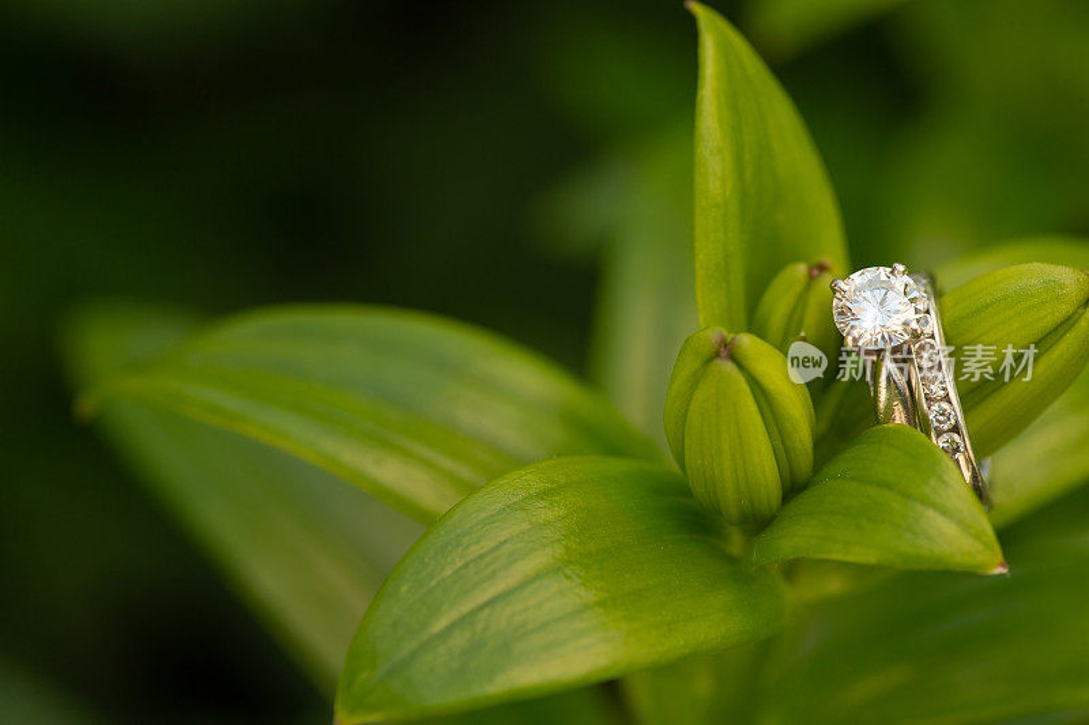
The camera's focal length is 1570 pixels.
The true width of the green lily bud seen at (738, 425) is 1.0 cm.
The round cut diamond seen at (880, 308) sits 11.1 cm from the camera.
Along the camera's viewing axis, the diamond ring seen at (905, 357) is 11.2 cm out.
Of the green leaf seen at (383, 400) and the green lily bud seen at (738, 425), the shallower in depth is the green lily bud.
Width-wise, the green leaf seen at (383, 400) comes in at 1.5 cm.
